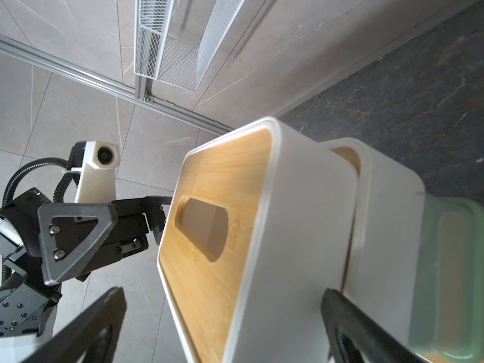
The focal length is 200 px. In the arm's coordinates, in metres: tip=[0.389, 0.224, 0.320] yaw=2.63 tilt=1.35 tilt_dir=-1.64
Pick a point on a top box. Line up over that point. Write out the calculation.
Top box: at (292, 235)
Going straight down, the gripper lands at: (227, 297)
Gap right in the picture ≈ 0.034 m
Gap up in the picture ≈ 0.020 m
Picture right, in the arm's axes = (cos(yaw), sin(yaw)) = (cos(2.63), sin(2.63)) = (-0.872, 0.490)
Picture up, in the arm's axes = (-sin(yaw), cos(yaw)) = (-0.490, -0.872)
Move = gap right · picture right + gap up · picture up = 0.034 · (-0.872, 0.490) + 0.020 · (-0.490, -0.872) = (-0.039, -0.001) m
New position = tip + move = (0.389, 0.224) + (-0.039, -0.001) = (0.350, 0.223) m
Length of the move = √((-0.039)² + (-0.001)²) = 0.039 m
Lined up before the move (within 0.02 m)? 0.039 ≥ 0.02, so no
